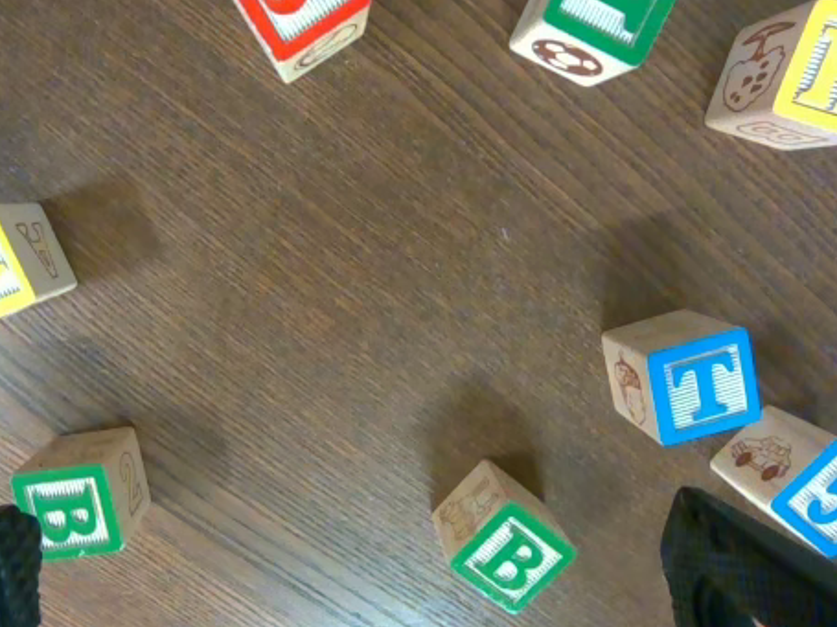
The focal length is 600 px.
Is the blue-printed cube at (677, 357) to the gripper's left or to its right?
Right, as far as I can tell.
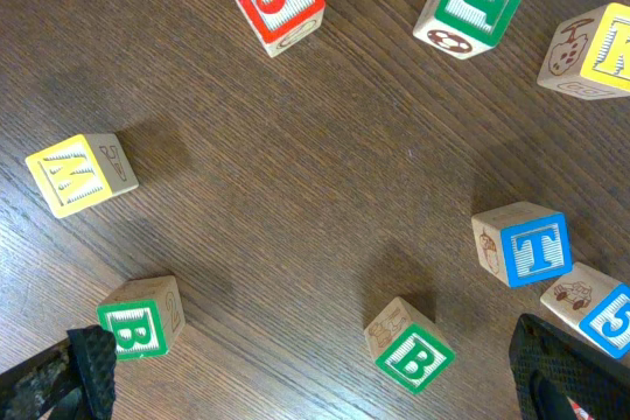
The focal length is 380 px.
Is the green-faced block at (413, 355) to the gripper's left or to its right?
Right, as far as I can tell.
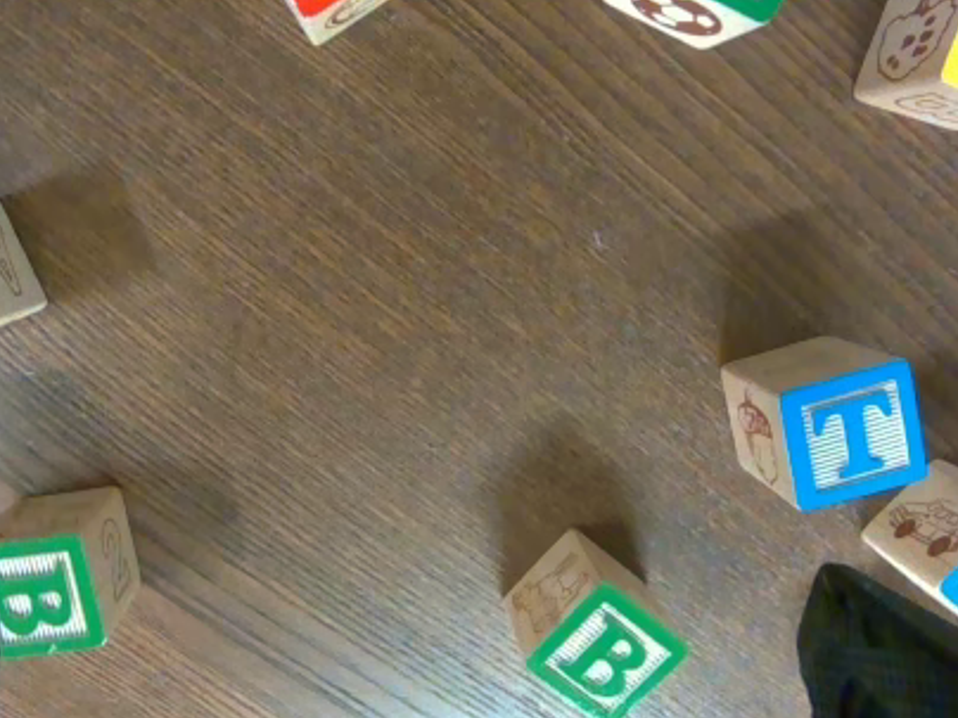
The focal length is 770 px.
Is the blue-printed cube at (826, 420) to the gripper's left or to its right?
Right, as far as I can tell.
